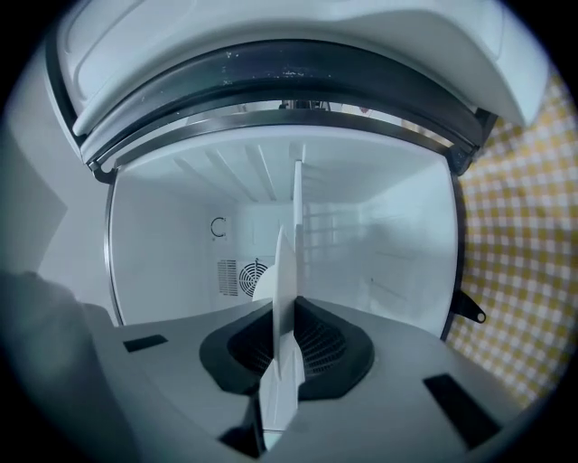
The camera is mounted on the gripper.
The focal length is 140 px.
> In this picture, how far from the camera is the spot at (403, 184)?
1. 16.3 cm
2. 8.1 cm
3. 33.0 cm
1.
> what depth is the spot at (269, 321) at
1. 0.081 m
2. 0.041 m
1.
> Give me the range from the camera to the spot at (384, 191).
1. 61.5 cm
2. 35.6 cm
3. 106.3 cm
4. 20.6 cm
4.
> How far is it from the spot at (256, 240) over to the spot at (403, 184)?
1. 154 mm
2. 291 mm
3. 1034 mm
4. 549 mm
2.
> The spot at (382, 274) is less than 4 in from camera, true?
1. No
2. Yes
1.
